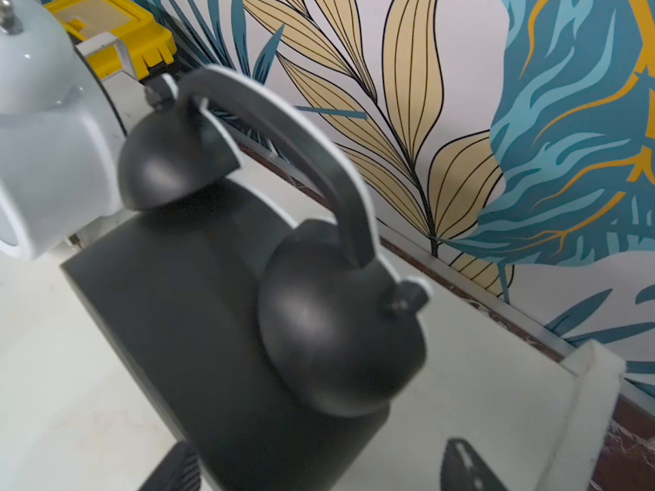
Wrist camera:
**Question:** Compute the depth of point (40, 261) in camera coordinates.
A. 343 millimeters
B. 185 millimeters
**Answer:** B.

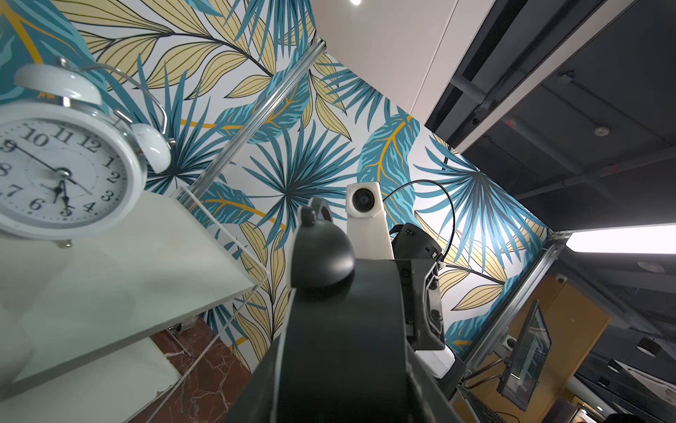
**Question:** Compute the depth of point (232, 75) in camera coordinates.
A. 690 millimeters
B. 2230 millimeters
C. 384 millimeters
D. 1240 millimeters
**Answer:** A.

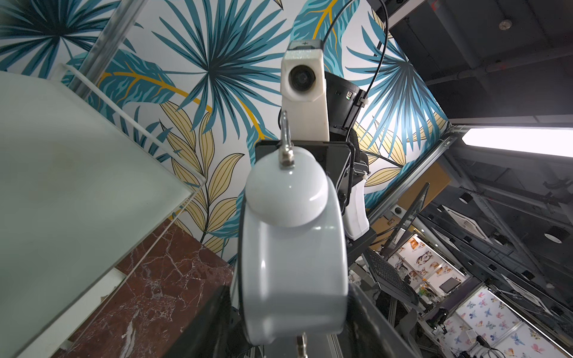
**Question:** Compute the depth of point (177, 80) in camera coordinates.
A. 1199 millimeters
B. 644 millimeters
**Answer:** B.

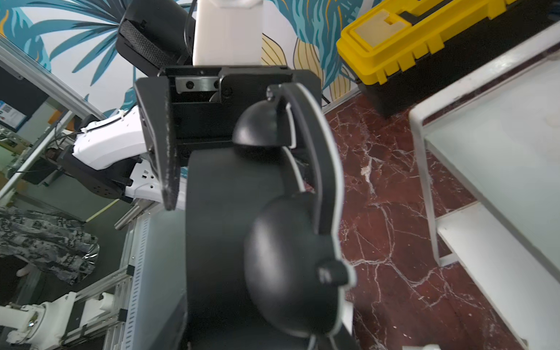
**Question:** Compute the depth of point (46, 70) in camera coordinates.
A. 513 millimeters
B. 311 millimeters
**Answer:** A.

